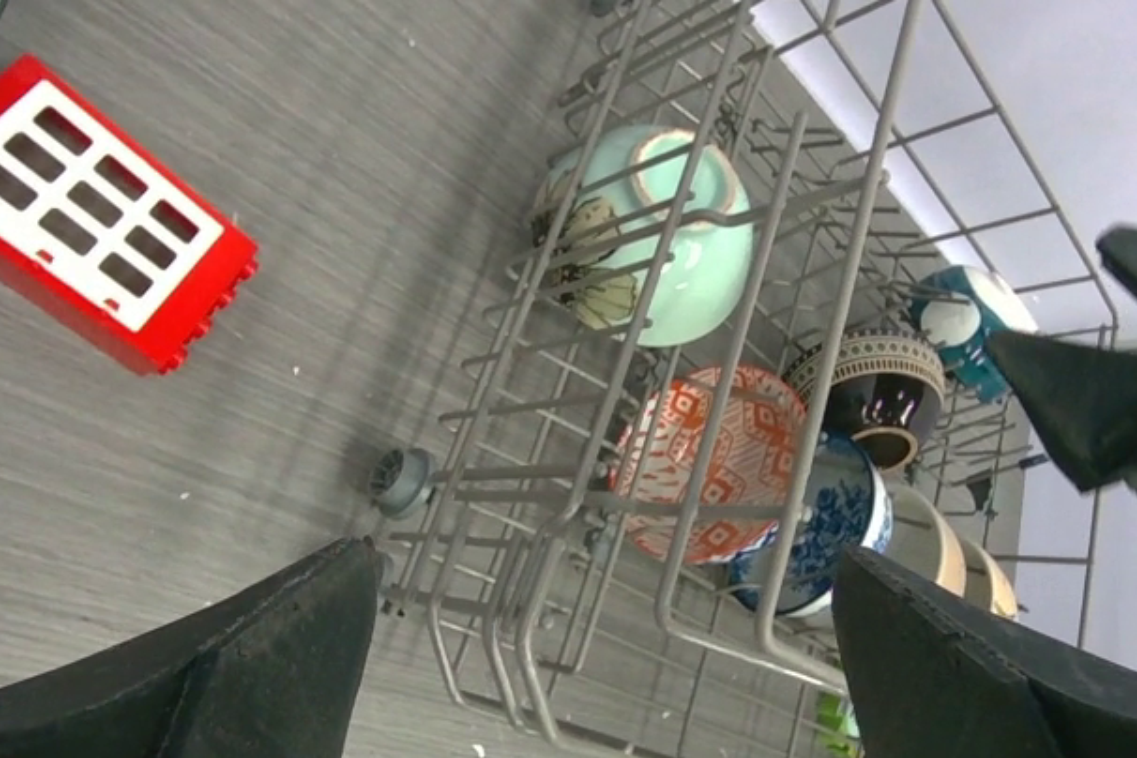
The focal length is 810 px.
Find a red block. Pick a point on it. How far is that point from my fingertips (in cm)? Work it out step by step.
Where the fingertips would meet: at (601, 553), depth ≈ 14.9 cm
Red block: at (27, 182), depth ≈ 27.4 cm
Ahead = object depth − fingertip depth = 27.4 − 14.9 = 12.5 cm
Right of the fingertips ≈ -19.8 cm
Down from the fingertips ≈ -11.1 cm
Total distance = √(ahead² + right² + down²) = √(12.5² + (-19.8)² + (-11.1)²) = 25.9 cm
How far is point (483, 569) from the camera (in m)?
0.43
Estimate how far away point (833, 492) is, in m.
0.48
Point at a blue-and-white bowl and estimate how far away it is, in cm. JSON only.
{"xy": [850, 524], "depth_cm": 45.3}
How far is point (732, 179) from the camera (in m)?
0.39
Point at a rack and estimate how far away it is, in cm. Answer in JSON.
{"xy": [530, 590], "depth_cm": 26.0}
